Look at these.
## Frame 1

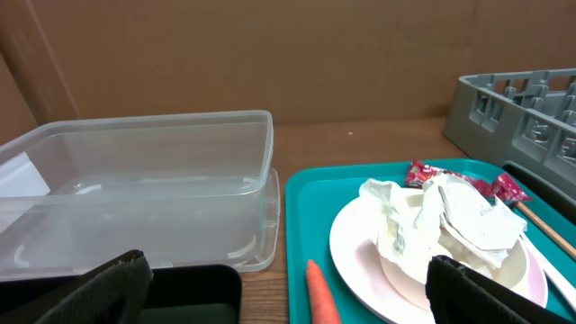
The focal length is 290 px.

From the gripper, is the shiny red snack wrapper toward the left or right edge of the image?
Right
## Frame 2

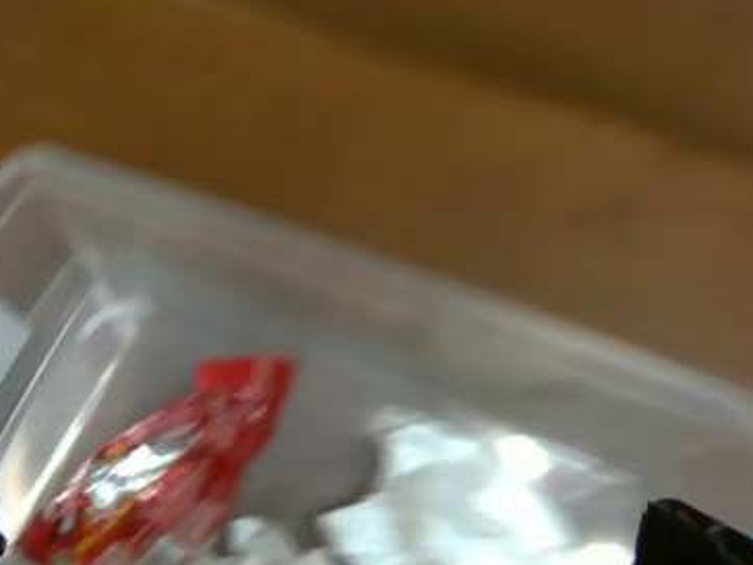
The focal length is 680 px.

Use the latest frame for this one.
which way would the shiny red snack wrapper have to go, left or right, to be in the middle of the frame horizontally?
Right
